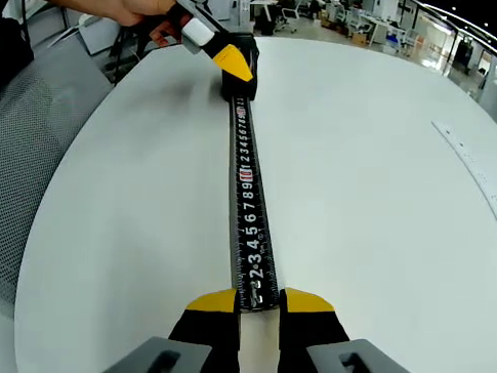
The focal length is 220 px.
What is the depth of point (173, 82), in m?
0.319
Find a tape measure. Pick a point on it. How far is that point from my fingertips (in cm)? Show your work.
Where the fingertips would meet: at (267, 281), depth ≈ 12.5 cm
Tape measure: at (254, 274), depth ≈ 11.4 cm
Ahead = object depth − fingertip depth = 11.4 − 12.5 = -1.1 cm
Right of the fingertips ≈ -0.8 cm
Down from the fingertips ≈ -1.0 cm
Distance = √(ahead² + right² + down²) = √((-1.1)² + (-0.8)² + (-1.0)²) = 1.7 cm
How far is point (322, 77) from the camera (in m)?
0.326
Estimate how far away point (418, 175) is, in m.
0.189
